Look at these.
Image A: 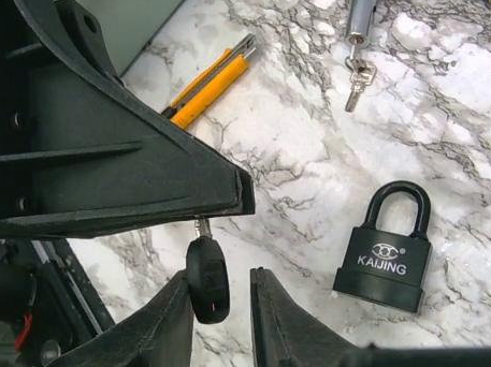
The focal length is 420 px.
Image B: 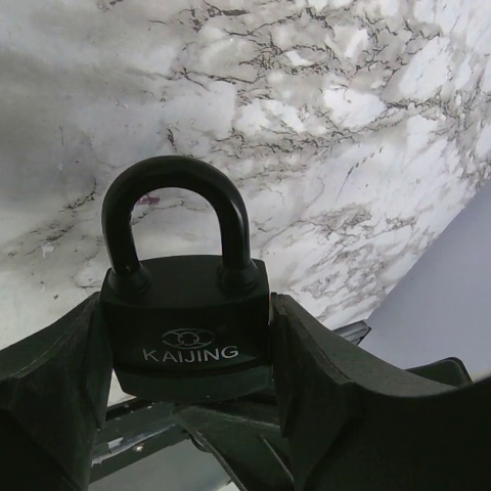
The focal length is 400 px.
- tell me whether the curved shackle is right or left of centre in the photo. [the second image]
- Left
